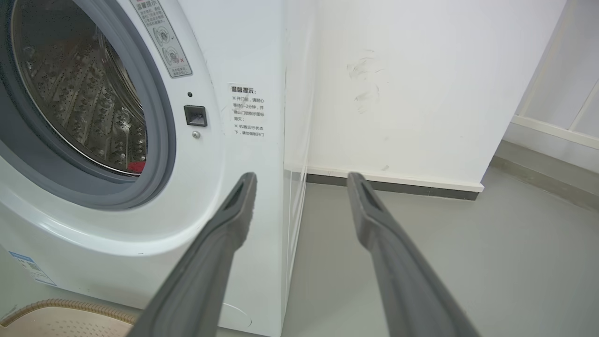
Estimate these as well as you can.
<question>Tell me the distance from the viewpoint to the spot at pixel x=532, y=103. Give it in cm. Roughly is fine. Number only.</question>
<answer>110</answer>
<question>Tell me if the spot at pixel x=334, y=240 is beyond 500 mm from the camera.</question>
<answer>Yes.</answer>
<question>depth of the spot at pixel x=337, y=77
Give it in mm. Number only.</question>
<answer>761</answer>
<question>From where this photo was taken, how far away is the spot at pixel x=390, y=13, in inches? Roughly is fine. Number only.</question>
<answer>26</answer>
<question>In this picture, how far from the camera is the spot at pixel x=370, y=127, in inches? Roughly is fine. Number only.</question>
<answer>33</answer>
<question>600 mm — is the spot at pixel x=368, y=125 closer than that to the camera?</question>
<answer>No.</answer>
